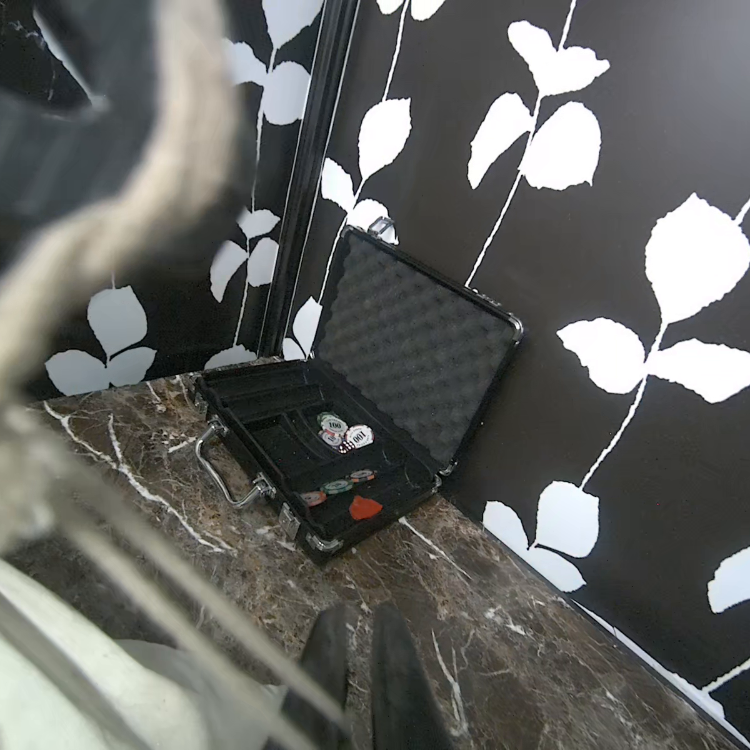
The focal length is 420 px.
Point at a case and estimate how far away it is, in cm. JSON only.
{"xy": [412, 347], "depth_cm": 57.4}
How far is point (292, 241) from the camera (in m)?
0.706
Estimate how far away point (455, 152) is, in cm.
52.9
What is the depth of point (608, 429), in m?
0.474
